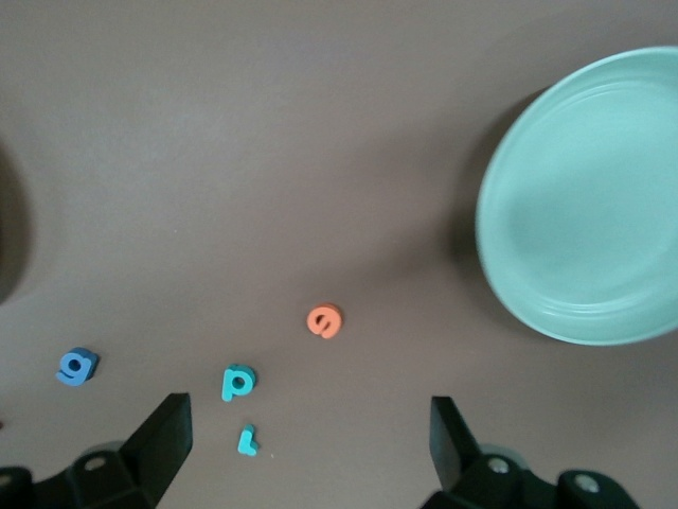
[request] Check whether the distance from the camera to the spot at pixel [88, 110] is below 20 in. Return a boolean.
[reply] true
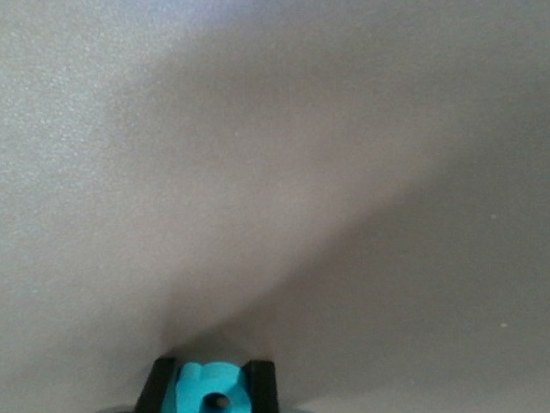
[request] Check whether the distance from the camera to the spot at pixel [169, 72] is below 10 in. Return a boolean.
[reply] true
